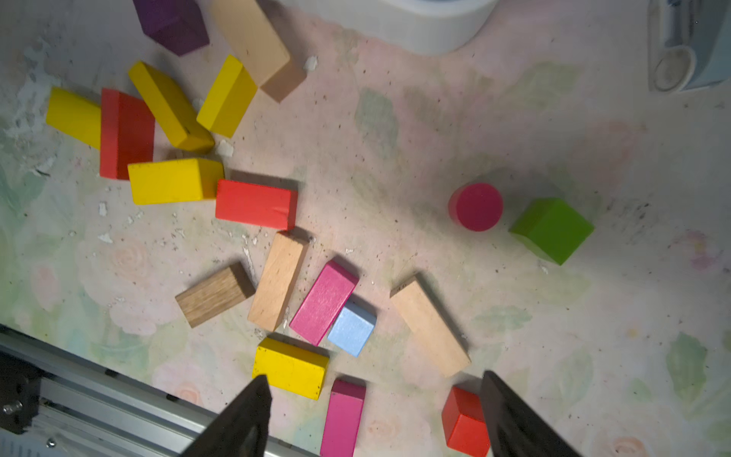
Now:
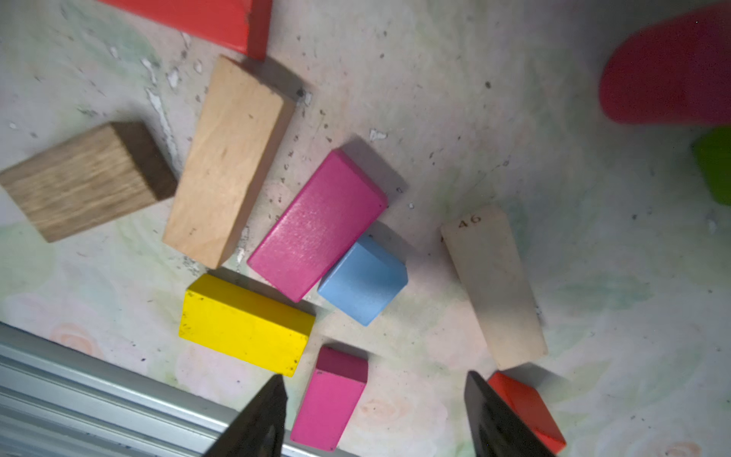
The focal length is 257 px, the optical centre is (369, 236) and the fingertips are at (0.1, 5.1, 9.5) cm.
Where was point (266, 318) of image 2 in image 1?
[300, 359]
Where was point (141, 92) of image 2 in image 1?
[240, 249]
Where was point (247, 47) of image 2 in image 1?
[287, 228]
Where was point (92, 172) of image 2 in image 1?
[218, 289]
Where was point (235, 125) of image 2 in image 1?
[283, 259]
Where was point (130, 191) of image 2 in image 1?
[234, 296]
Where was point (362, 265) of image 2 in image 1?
[350, 320]
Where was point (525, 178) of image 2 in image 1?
[428, 259]
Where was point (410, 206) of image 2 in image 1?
[372, 283]
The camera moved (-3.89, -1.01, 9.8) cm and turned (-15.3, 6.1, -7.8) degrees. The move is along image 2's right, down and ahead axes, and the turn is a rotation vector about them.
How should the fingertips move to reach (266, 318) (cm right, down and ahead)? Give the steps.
Same point in image 1: (300, 359)
Lens distortion: small, but non-square pixels can throw off triangulation
Depth by eye ≈ 12.2 cm
Right of the camera ≈ -4.9 cm
Down from the camera ≈ 3.6 cm
From the fingertips = (right, down, depth) - fingertips = (-4.9, 3.6, 12.2) - (0.1, 5.1, 9.5) = (-5.0, -1.5, 2.7) cm
If I closed now, would that point be between the fingertips? no
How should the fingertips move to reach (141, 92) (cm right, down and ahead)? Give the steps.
Same point in image 1: (240, 249)
Lens distortion: small, but non-square pixels can throw off triangulation
Depth by eye ≈ 10.1 cm
Right of the camera ≈ -9.0 cm
Down from the camera ≈ -5.3 cm
From the fingertips = (right, down, depth) - fingertips = (-9.0, -5.3, 10.1) - (0.1, 5.1, 9.5) = (-9.1, -10.4, 0.6) cm
If I closed now, would that point be between the fingertips? no
